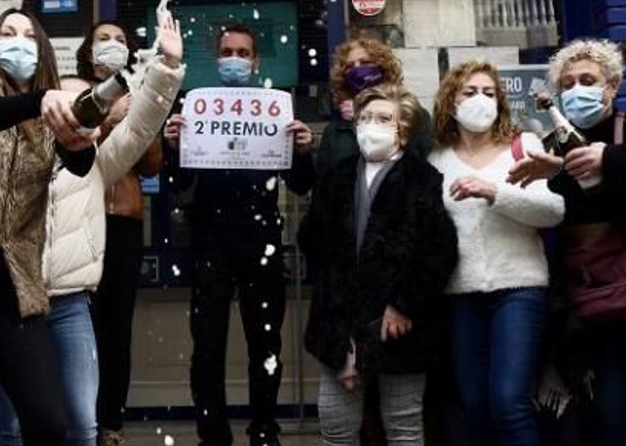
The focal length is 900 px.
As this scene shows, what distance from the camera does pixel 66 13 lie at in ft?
17.5

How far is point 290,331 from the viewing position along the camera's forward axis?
5692 millimetres

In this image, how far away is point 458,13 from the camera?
5.48 m

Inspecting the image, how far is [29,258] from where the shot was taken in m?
2.93

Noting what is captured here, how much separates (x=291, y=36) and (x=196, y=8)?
61cm

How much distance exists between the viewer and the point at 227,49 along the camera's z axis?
4408mm

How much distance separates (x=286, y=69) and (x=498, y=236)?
2.17 meters

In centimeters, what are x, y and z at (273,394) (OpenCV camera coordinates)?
(-21, 86, 460)

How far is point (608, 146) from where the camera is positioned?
3230 millimetres

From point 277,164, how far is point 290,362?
175cm

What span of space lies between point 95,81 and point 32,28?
3.63 feet

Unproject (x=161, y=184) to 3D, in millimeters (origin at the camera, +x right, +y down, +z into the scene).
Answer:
(-927, -235, 5367)

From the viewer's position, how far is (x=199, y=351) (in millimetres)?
4409

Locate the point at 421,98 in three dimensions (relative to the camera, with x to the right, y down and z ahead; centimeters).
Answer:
(63, -74, 533)

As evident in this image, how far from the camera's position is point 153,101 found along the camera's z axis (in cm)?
294

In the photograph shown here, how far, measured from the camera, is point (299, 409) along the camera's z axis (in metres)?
5.48

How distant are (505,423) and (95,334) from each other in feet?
6.24
